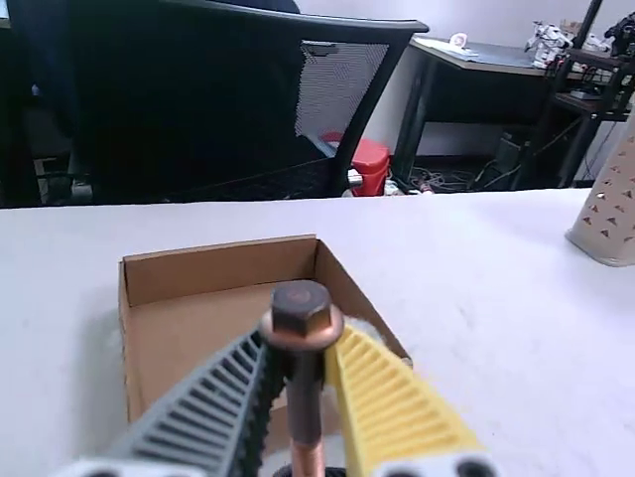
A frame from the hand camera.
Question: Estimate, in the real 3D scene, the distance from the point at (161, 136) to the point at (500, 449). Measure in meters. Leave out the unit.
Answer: 0.612

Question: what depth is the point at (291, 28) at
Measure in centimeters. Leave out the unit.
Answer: 61.3

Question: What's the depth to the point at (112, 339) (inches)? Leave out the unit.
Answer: 12.3

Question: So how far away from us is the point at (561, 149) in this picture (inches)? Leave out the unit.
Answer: 79.1

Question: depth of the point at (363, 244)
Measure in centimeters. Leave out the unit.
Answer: 47.2

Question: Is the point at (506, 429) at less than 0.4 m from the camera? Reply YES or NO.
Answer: YES

